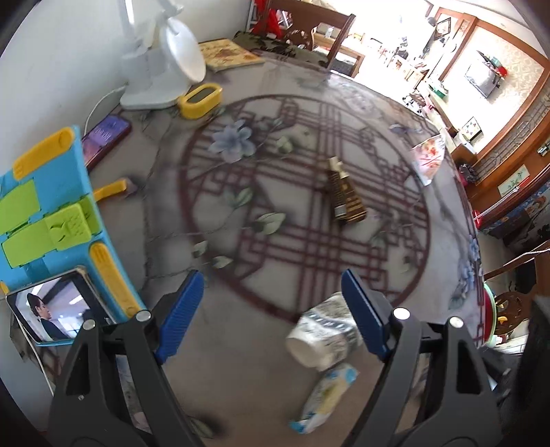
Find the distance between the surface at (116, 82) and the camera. 26.2 cm
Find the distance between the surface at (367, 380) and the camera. 18.3 cm
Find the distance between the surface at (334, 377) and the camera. 17.0 cm
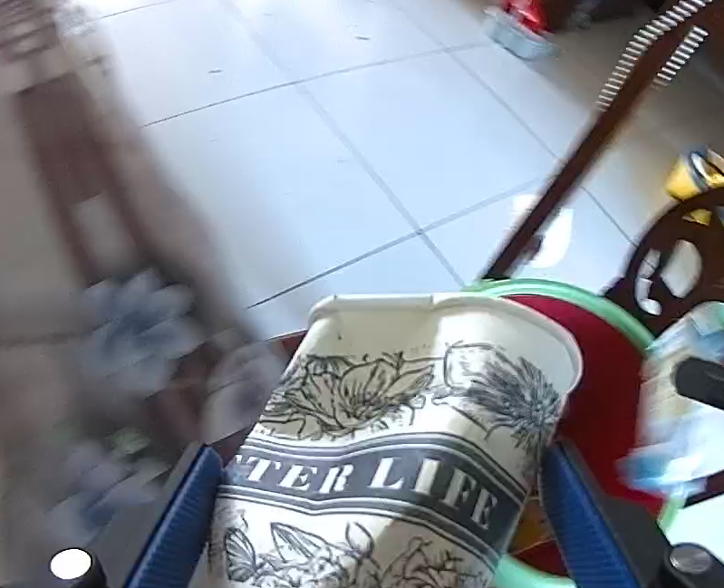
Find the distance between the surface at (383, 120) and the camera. 149.6 cm
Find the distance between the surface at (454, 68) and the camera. 171.8 cm
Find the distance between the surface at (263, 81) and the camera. 148.7 cm
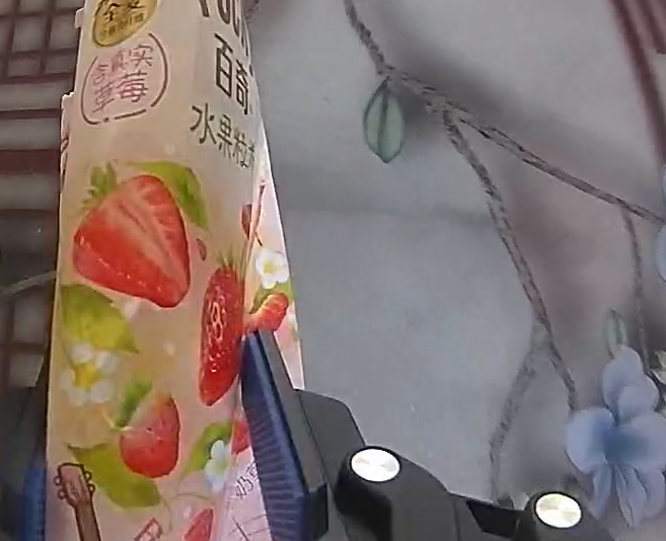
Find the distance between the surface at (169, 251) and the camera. 8.9 cm
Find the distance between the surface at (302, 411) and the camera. 9.5 cm
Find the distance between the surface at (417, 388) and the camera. 20.7 cm
